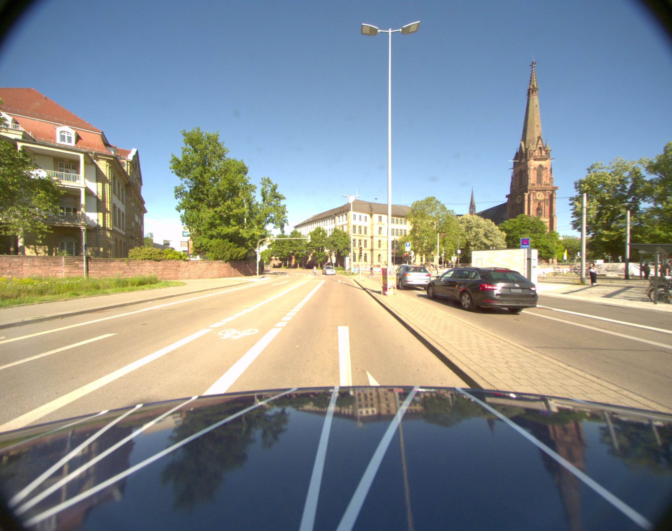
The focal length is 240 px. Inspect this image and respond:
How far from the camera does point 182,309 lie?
1002 centimetres

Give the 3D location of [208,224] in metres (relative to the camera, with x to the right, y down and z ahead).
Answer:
(-17.48, -5.90, 31.94)

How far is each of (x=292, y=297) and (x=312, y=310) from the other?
4455 millimetres

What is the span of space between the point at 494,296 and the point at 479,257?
14.8 meters

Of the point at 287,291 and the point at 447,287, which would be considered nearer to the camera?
the point at 447,287

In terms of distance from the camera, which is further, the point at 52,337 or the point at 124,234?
the point at 124,234

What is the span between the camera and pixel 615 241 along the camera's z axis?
4174cm

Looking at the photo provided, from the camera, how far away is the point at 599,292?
14907 millimetres

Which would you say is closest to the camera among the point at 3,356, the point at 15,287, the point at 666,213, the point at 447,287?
the point at 3,356

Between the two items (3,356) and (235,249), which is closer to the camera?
(3,356)

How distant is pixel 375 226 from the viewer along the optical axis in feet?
262

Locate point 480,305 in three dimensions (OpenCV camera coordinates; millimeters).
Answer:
(4236, 1114, 7004)

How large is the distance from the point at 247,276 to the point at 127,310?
25.4m

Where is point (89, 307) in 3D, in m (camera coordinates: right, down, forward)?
(-10.50, 1.65, 9.99)

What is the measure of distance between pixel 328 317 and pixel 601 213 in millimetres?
57368

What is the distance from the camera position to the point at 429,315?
276 inches

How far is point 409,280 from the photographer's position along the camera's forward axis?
14.2 metres

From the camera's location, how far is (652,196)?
4205 cm

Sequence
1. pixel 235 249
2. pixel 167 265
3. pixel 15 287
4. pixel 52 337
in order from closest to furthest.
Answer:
pixel 52 337
pixel 15 287
pixel 167 265
pixel 235 249

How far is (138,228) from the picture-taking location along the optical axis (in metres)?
47.6

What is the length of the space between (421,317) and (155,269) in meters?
26.9

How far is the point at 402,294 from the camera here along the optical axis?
516 inches

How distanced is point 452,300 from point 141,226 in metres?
63.8
